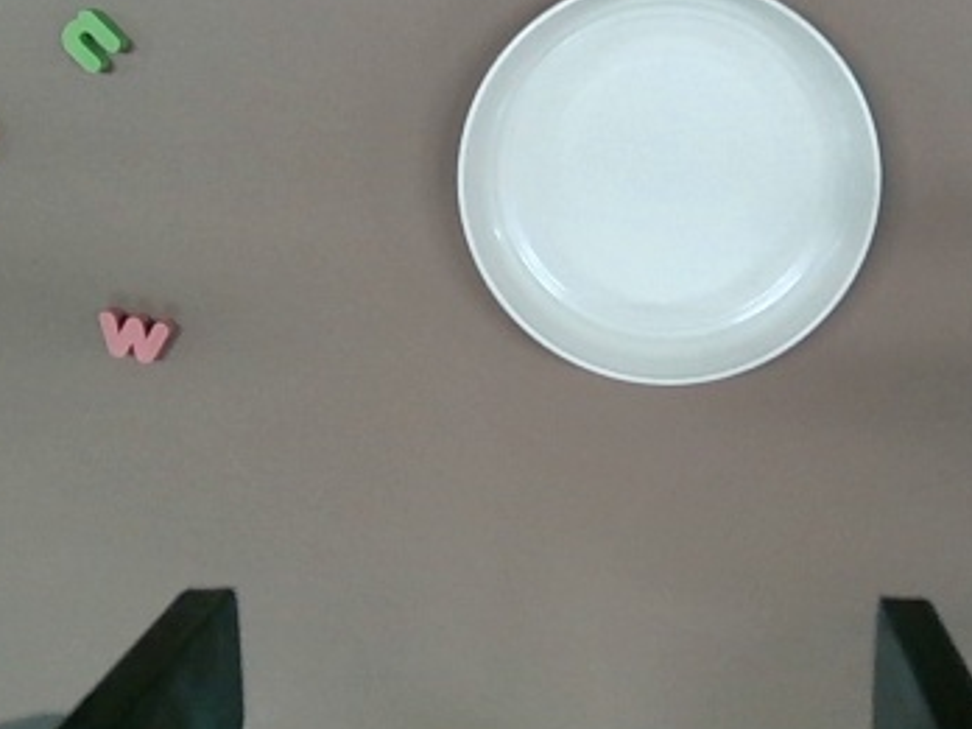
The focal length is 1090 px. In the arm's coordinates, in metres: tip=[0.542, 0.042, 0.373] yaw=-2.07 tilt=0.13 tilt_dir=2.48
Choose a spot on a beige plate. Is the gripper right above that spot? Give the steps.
Beige plate: at (671, 177)
Going straight down, the gripper lands at: (624, 166)
Gap right in the image ~ 0.023 m
Gap up in the image ~ -0.005 m
Image right, in the arm's axes = (cos(yaw), sin(yaw)) = (cos(-2.07), sin(-2.07)) = (-0.479, -0.878)
Image up, in the arm's axes = (-sin(yaw), cos(yaw)) = (0.878, -0.479)
Move = gap right * image right + gap up * image up = 0.023 * (-0.479, -0.878) + (-0.005) * (0.878, -0.479) = (-0.015, -0.018) m
Target = tip + move = (0.542, 0.042) + (-0.015, -0.018) = (0.527, 0.024) m
Distance to move = sqrt((-0.015)**2 + (-0.018)**2) = 0.023 m
Lined up (within 0.02 m)? 0.023 >= 0.02, so no
